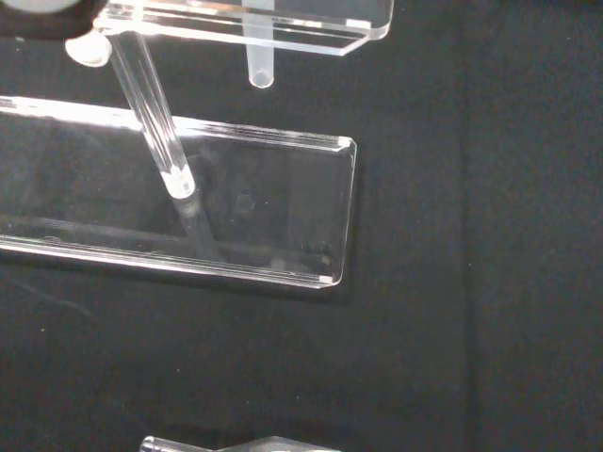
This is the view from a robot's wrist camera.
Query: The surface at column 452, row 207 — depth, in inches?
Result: It's 13.4 in away.
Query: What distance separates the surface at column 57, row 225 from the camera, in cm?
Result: Approximately 33.0 cm.
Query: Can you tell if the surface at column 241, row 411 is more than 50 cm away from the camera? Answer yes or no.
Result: No.
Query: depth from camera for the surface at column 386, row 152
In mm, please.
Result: Maybe 356 mm.
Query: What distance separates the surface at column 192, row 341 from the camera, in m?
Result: Roughly 0.305 m.
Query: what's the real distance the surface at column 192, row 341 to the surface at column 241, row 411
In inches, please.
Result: Estimated: 1.8 in.
